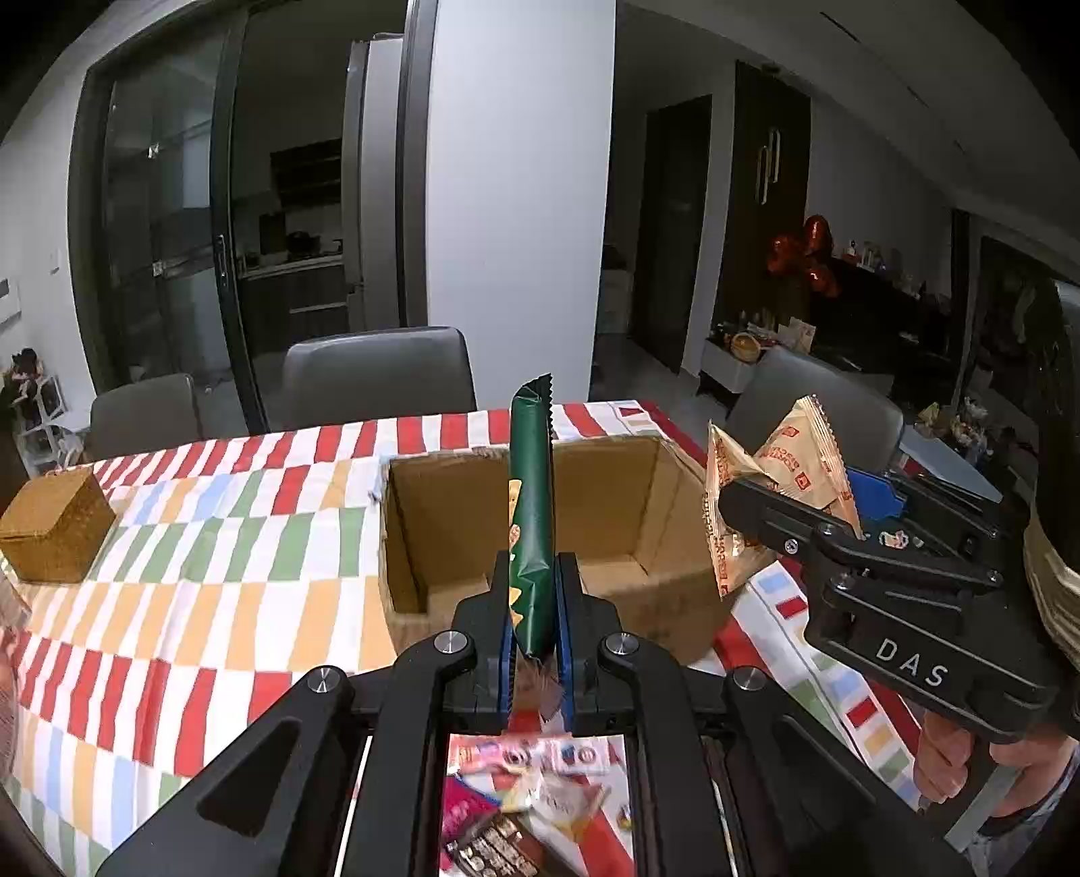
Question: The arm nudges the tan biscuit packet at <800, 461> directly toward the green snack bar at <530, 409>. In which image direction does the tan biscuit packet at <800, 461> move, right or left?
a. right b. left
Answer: b.

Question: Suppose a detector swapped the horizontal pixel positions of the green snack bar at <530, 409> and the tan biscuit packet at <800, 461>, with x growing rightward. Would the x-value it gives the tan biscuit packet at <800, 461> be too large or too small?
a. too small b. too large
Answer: a.

